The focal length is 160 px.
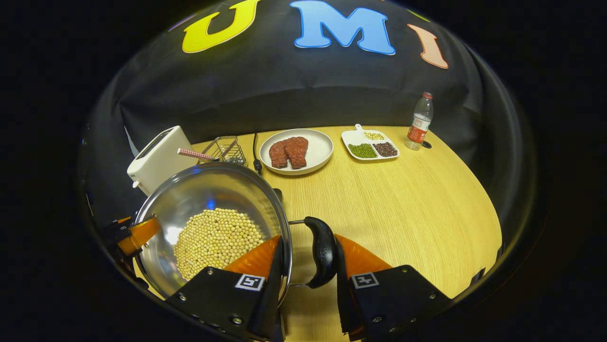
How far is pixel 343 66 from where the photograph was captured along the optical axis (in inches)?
13.90

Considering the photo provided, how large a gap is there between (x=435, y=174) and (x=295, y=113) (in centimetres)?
50.3

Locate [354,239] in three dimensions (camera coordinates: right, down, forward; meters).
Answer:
(0.086, 0.130, 0.238)

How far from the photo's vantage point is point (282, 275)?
9.1 cm

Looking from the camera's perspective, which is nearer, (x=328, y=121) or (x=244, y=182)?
(x=244, y=182)

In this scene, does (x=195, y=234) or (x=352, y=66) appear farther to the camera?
(x=352, y=66)

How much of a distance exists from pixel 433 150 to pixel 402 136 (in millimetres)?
135

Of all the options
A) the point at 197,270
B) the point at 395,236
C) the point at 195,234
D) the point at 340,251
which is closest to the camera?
the point at 340,251

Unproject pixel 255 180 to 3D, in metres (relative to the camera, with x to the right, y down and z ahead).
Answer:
(-0.057, 0.008, 0.170)

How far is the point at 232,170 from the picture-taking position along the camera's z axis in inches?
7.27

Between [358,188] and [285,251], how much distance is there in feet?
0.835

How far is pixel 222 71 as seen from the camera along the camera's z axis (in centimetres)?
33.5

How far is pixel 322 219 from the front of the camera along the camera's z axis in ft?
0.904

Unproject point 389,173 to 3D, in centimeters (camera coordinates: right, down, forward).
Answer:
(21.4, -0.4, 34.8)

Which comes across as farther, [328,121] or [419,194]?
[328,121]

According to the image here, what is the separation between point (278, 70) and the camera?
0.363 metres

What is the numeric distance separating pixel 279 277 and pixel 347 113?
545 mm

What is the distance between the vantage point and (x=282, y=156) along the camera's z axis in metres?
0.393

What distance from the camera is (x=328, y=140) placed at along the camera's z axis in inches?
16.77

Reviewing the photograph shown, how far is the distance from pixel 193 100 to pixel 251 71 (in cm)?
25.9

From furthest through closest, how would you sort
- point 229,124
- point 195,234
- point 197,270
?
point 229,124
point 195,234
point 197,270

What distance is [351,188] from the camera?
0.325 metres

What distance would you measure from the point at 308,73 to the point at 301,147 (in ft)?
0.895
